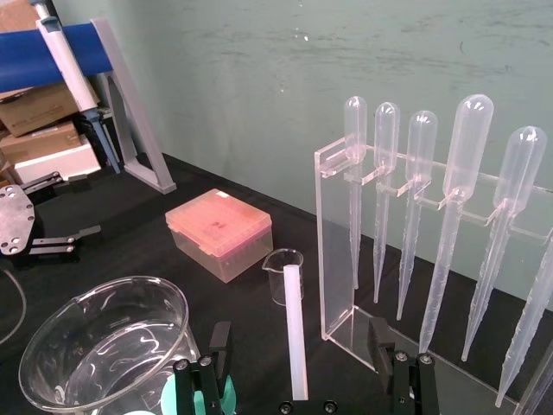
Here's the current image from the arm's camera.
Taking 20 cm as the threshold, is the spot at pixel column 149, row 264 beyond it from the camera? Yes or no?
yes
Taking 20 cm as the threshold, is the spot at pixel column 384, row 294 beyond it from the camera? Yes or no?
yes
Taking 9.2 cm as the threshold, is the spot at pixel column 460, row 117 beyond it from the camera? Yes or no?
yes
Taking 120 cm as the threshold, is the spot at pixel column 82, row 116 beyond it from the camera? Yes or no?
yes
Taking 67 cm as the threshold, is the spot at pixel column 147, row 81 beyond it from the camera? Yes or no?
yes
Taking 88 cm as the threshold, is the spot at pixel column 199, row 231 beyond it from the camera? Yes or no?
no
